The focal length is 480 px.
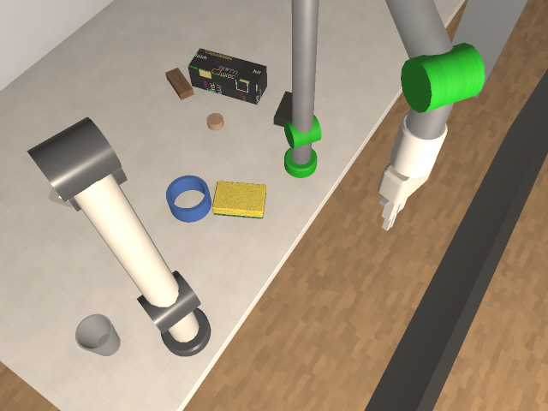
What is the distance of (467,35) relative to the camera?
6.590 ft

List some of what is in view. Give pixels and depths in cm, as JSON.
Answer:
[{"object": "cup", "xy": [98, 335], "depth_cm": 91.7}, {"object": "box", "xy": [228, 75], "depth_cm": 118.7}, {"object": "cylinder", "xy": [215, 122], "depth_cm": 117.7}]

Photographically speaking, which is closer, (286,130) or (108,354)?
(108,354)

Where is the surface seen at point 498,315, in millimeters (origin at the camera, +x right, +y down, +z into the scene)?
(796, 389, 1704)

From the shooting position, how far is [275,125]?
1196 millimetres

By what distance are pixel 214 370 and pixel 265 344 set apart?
192 mm

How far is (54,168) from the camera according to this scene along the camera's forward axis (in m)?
0.517

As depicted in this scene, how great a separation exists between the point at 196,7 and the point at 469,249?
101.9 centimetres

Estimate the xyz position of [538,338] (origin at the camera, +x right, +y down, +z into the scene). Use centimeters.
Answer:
(91.2, 46.0, 166.2)

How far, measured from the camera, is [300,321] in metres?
1.699

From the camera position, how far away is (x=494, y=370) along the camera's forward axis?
5.282 feet

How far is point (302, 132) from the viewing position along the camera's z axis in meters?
0.995

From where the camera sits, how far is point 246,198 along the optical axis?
1053 millimetres

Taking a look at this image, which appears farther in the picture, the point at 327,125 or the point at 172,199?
the point at 327,125

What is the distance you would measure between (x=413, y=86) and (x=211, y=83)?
2.632 feet

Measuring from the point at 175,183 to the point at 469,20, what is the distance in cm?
152.6

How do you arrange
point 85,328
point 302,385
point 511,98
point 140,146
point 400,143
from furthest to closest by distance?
point 511,98 > point 302,385 > point 140,146 > point 85,328 > point 400,143

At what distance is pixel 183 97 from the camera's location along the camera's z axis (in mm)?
1237
